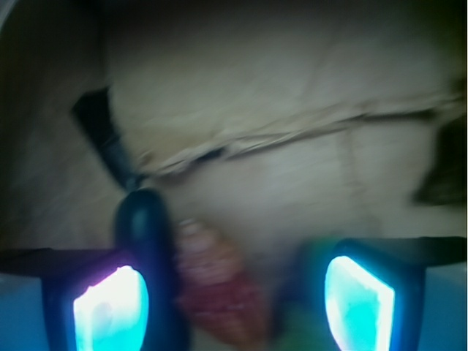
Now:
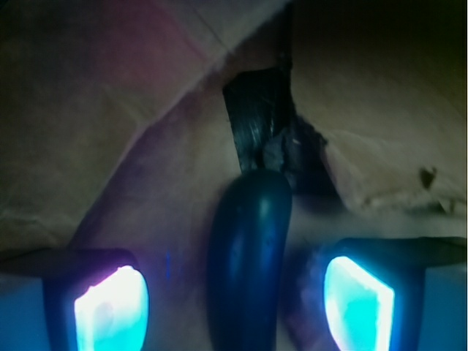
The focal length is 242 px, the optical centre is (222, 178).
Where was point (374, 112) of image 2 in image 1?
[174, 97]
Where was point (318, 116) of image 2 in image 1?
[138, 114]
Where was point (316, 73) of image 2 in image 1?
[129, 83]
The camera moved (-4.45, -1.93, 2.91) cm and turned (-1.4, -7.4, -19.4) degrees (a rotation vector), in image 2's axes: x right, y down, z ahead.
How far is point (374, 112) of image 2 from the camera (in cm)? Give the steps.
Same point in image 1: (174, 97)
Lens distortion: too large to triangulate
Depth by eye ≈ 7.7 cm
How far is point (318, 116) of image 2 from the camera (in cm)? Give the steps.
Same point in image 1: (138, 114)
Lens distortion: small
Without the rotation = (138, 114) rotated by (1.4, 7.4, 19.4) degrees = (197, 91)
Shift in x = 197 − 318 = -121 px
Pixels from centre = 197 − 222 = -25 px
Depth = (focal length × move right − pixels from centre × move ahead) / shift = (242 × (-4.45) − (-25) × 2.91) / (-121) = (-1076.9 − (-72.75)) / (-121) = -1004.15 / (-121) = 8.3 cm
